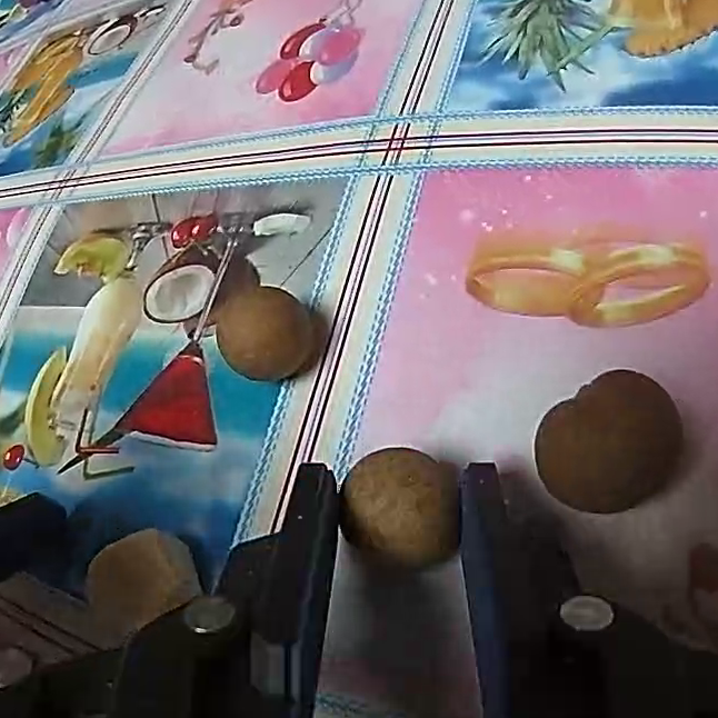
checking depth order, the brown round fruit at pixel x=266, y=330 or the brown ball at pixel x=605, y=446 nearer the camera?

brown ball

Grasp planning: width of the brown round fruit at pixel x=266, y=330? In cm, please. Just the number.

2.2

